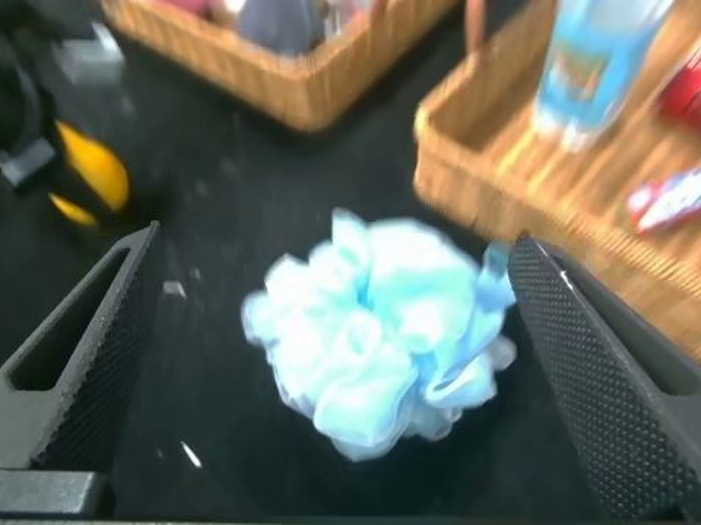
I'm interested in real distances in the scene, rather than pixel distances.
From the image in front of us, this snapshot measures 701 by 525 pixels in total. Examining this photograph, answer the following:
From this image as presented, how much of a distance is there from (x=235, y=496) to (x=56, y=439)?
26.9 cm

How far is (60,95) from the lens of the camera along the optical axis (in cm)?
53.2

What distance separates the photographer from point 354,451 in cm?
25.1

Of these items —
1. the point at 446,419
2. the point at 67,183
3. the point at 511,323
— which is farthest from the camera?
the point at 67,183

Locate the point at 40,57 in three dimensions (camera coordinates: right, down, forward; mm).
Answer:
(-234, -155, 334)

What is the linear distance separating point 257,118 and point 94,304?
1.346 ft

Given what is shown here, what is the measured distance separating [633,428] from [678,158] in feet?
1.255

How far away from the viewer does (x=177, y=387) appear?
34.3 cm

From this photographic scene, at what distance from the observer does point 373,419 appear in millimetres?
241

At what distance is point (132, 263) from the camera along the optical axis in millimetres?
103

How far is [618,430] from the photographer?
87mm

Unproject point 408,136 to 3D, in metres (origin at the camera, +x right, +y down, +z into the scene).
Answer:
(0.051, -0.114, 0.437)

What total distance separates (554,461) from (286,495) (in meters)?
0.166

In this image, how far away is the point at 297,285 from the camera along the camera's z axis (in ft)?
0.895

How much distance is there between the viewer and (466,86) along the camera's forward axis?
381 mm

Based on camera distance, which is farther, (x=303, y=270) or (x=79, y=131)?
(x=79, y=131)

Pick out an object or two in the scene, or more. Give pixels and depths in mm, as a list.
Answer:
- puff (386, 343): 249 mm

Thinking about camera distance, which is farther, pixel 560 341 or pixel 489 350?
pixel 489 350
